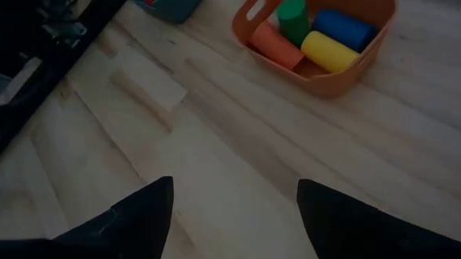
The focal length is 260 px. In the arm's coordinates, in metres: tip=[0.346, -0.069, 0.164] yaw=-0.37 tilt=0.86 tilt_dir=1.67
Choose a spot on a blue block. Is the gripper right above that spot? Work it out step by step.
Blue block: pixel (346, 28)
Spot straight below the gripper: (307, 222)
Error right in the picture ≈ 0.069 m
Error up in the picture ≈ 0.191 m
Picture right, in the arm's axes = (cos(yaw), sin(yaw)) = (cos(-0.37), sin(-0.37)) = (0.932, -0.362)
Picture up, in the arm's axes = (-sin(yaw), cos(yaw)) = (0.362, 0.932)
Move = error right × picture right + error up × picture up = 0.069 × (0.932, -0.362) + 0.191 × (0.362, 0.932) = (0.133, 0.153) m
Target = tip + move = (0.346, -0.069) + (0.133, 0.153) = (0.479, 0.084) m
Length of the move = √(0.133² + 0.153²) = 0.203 m
Lined up (within 0.02 m)? 0.203 ≥ 0.02, so no
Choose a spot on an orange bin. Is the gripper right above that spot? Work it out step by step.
Orange bin: pixel (326, 85)
Spot straight below the gripper: (307, 222)
Error right in the picture ≈ 0.040 m
Error up in the picture ≈ 0.125 m
Picture right, in the arm's axes = (cos(yaw), sin(yaw)) = (cos(-0.37), sin(-0.37)) = (0.932, -0.362)
Picture up, in the arm's axes = (-sin(yaw), cos(yaw)) = (0.362, 0.932)
Move = error right × picture right + error up × picture up = 0.040 × (0.932, -0.362) + 0.125 × (0.362, 0.932) = (0.083, 0.102) m
Target = tip + move = (0.346, -0.069) + (0.083, 0.102) = (0.429, 0.033) m
Length of the move = √(0.083² + 0.102²) = 0.132 m
Lined up (within 0.02 m)? 0.132 ≥ 0.02, so no
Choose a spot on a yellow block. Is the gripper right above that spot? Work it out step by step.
Yellow block: pixel (330, 54)
Spot straight below the gripper: (307, 222)
Error right in the picture ≈ 0.049 m
Error up in the picture ≈ 0.165 m
Picture right, in the arm's axes = (cos(yaw), sin(yaw)) = (cos(-0.37), sin(-0.37)) = (0.932, -0.362)
Picture up, in the arm's axes = (-sin(yaw), cos(yaw)) = (0.362, 0.932)
Move = error right × picture right + error up × picture up = 0.049 × (0.932, -0.362) + 0.165 × (0.362, 0.932) = (0.105, 0.136) m
Target = tip + move = (0.346, -0.069) + (0.105, 0.136) = (0.451, 0.067) m
Length of the move = √(0.105² + 0.136²) = 0.172 m
Lined up (within 0.02 m)? 0.172 ≥ 0.02, so no
